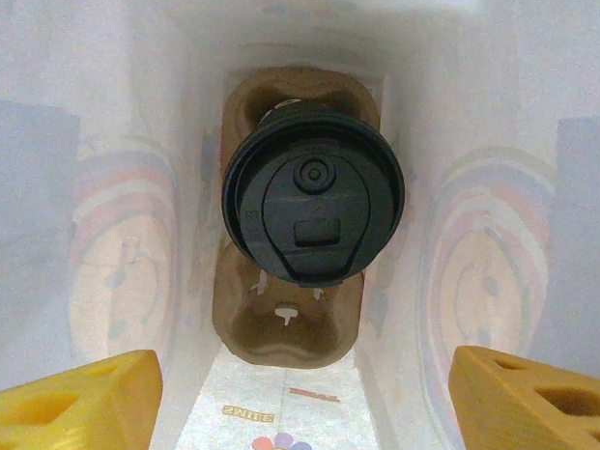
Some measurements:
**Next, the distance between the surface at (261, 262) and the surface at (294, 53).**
They're about 0.132 meters apart.

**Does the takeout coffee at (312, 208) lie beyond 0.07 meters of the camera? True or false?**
True.

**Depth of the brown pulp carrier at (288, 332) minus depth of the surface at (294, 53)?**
About 0.072 meters further away.

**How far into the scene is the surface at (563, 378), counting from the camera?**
0.072 meters or so.

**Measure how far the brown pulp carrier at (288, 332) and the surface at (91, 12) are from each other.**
Close to 0.252 meters.

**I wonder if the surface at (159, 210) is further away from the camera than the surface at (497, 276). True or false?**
True.

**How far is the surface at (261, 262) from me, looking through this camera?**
Roughly 0.182 meters from the viewpoint.

